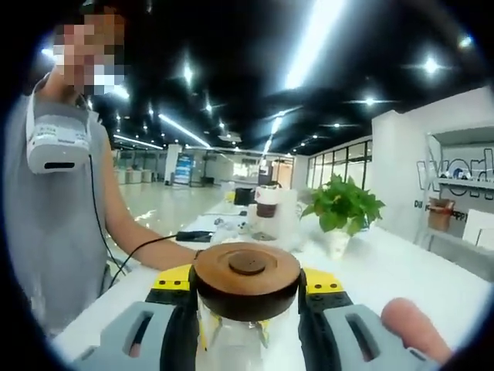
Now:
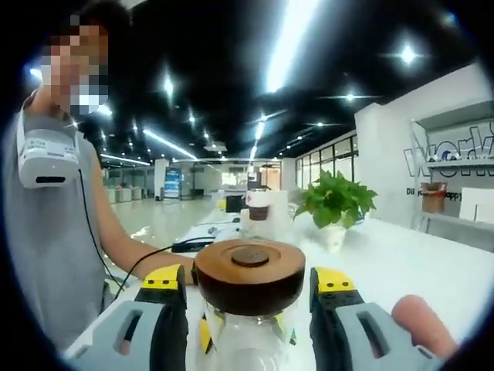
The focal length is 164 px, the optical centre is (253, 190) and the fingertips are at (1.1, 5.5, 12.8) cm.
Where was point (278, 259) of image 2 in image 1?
[275, 268]
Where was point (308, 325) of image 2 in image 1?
[296, 327]
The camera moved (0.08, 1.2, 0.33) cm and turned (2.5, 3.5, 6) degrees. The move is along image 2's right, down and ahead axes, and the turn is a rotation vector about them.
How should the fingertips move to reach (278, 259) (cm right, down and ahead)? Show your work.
Match in image 1: (275, 268)
Lens distortion: too large to triangulate
Depth by eye ≈ 10.6 cm
Right of the camera ≈ 1.8 cm
Down from the camera ≈ 4.8 cm
Offset = (right, down, depth) - fingertips = (1.8, 4.8, 10.6) - (1.1, 5.5, 12.8) = (0.7, -0.7, -2.2) cm
Would the fingertips close on that exact spot? yes
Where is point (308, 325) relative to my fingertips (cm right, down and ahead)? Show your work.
Match in image 1: (296, 327)
Lens distortion: too large to triangulate
Depth by eye ≈ 19.4 cm
Right of the camera ≈ 9.2 cm
Down from the camera ≈ 22.8 cm
Offset = (right, down, depth) - fingertips = (9.2, 22.8, 19.4) - (1.1, 5.5, 12.8) = (8.1, 17.3, 6.6) cm
Would the fingertips close on that exact spot? no
